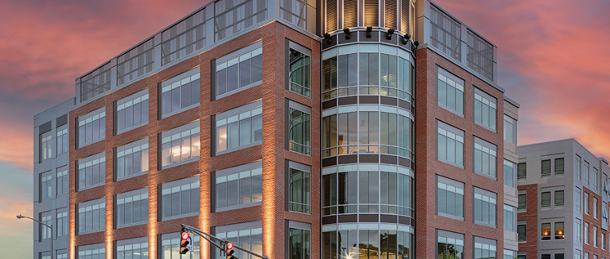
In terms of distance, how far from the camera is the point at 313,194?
5208 cm

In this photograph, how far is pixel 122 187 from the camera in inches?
2559

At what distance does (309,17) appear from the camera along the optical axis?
54.3 m

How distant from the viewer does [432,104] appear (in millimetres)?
54952

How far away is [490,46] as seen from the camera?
6509 centimetres

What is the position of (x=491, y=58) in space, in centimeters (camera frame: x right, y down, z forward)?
(1580, -604, 6490)

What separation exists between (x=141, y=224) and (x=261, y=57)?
62.6 feet

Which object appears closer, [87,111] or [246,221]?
[246,221]

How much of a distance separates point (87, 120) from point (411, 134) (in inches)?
1302

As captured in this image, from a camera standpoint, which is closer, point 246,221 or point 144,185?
point 246,221

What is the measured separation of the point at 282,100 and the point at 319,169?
5613 millimetres

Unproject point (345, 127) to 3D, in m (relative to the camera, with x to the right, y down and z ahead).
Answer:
(2.69, -0.17, 51.90)

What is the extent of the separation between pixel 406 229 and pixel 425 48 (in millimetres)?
13006

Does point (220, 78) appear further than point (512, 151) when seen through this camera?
No

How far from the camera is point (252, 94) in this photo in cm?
5174

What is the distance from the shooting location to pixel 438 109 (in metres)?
55.8

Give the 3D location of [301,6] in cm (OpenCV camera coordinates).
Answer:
(-22, -852, 5384)

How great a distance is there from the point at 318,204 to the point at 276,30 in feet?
39.3

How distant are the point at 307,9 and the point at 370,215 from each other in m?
15.1

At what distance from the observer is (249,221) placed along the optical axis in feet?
167

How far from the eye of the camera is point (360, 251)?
50447mm
